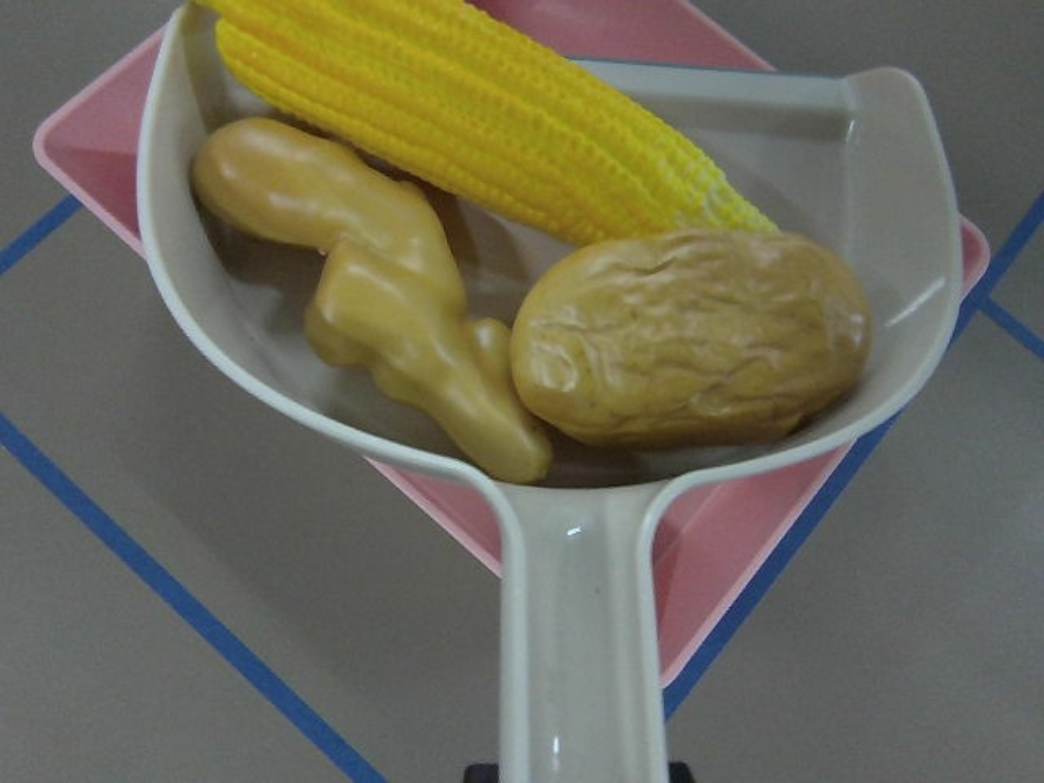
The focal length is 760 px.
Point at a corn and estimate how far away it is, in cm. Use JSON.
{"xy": [429, 85], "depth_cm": 19.2}
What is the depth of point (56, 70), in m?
0.415
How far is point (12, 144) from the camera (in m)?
0.403
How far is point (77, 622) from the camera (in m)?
0.352
